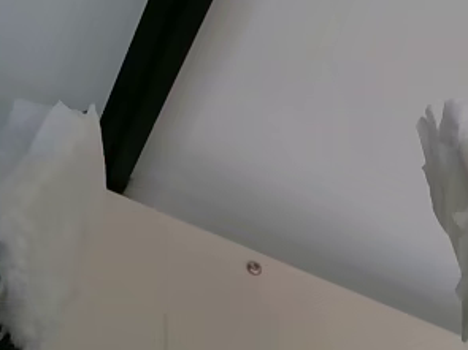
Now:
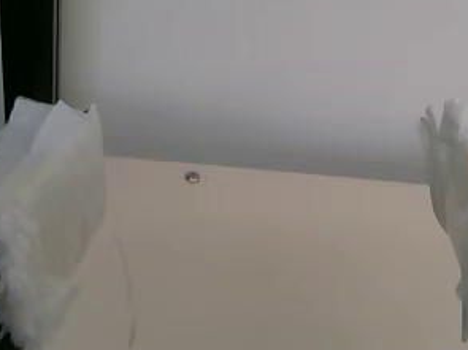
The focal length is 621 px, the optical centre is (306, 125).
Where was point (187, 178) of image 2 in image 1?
[249, 267]
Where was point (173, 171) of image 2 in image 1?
[236, 256]
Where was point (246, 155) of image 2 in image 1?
[306, 256]
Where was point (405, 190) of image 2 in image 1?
[460, 347]
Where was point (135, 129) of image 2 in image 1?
[206, 195]
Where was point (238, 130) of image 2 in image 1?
[308, 229]
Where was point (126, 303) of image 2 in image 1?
out of view
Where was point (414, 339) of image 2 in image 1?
out of view
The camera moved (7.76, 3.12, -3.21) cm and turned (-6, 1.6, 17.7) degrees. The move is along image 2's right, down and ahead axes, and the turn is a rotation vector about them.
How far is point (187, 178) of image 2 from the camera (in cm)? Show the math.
In image 1: (249, 267)
Lens distortion: small
With the camera's turn undone = (249, 267) rotated by (6, -1.6, -17.7) degrees = (268, 214)
Parallax in x = 268 − 187 = 81 px
Pixels from centre = 268 − 306 = -38 px
Depth = (focal length × move right − pixels from centre × move ahead) / parallax = (621 × 7.76 − (-38) × (-3.21)) / 81 = (4818.96 − 121.98) / 81 = 4696.98 / 81 = 58.0 cm
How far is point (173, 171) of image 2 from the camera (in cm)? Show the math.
In image 1: (236, 256)
Lens distortion: small
With the camera's turn undone = (236, 256) rotated by (6, -1.6, -17.7) degrees = (253, 208)
Parallax in x = 253 − 173 = 80 px
Pixels from centre = 253 − 306 = -53 px
Depth = (focal length × move right − pixels from centre × move ahead) / parallax = (621 × 7.76 − (-53) × (-3.21)) / 80 = (4818.96 − 170.13) / 80 = 4648.83 / 80 = 58.1 cm
